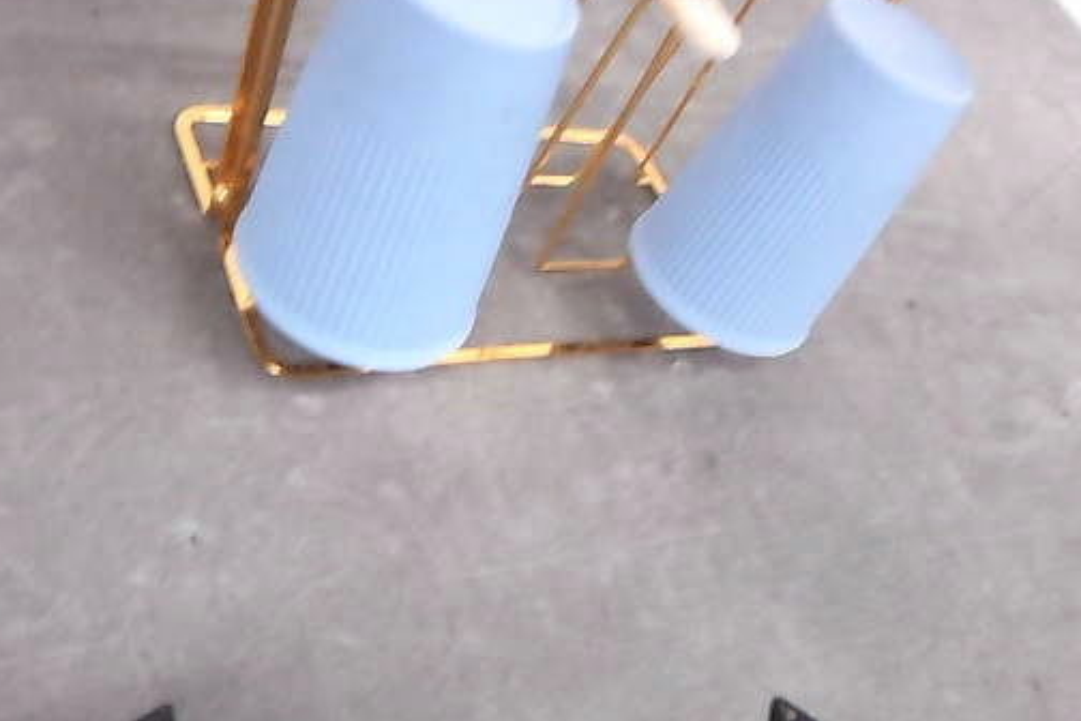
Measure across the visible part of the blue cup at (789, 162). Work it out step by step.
True size ≈ 7.0 cm
Endpoints: (732, 113), (876, 236)
Apparent size = sqrt((876 - 732)^2 + (236 - 113)^2) = 189 px
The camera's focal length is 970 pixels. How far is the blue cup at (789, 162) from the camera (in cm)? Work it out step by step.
Distance = focal length * true size / apparent size = 970 * 7.0 / 189 = 35.9 cm
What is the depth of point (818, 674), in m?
0.372
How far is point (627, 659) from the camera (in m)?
0.342
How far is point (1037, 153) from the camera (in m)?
0.676
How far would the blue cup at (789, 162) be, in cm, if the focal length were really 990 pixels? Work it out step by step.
Distance = focal length * true size / apparent size = 990 * 7.0 / 189 = 36.7 cm
